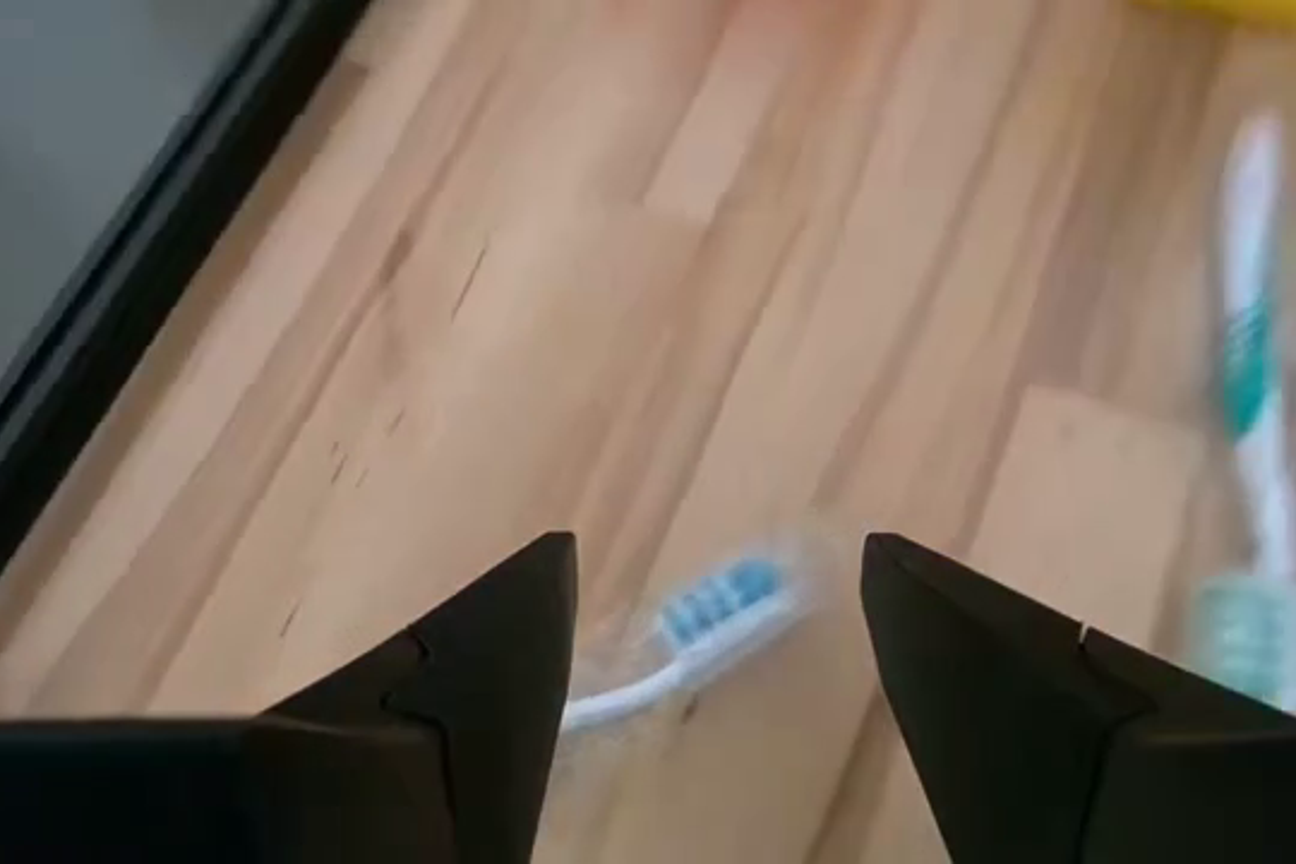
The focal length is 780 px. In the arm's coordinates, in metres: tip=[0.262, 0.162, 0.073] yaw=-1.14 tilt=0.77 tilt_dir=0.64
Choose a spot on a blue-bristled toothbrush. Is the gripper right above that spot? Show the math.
Blue-bristled toothbrush: pixel (706, 630)
Going straight down, the gripper lands at: (766, 652)
Error right in the image ~ -0.014 m
Error up in the image ~ 0.005 m
Image right, in the arm's axes = (cos(yaw), sin(yaw)) = (cos(-1.14), sin(-1.14)) = (0.418, -0.909)
Image up, in the arm's axes = (-sin(yaw), cos(yaw)) = (0.909, 0.418)
Move = error right * image right + error up * image up = -0.014 * (0.418, -0.909) + 0.005 * (0.909, 0.418) = (-0.001, 0.015) m
Target = tip + move = (0.262, 0.162) + (-0.001, 0.015) = (0.261, 0.177) m
Distance to move = sqrt((-0.001)**2 + 0.015**2) = 0.015 m
Lined up (within 0.02 m)? 0.015 < 0.02, so yes
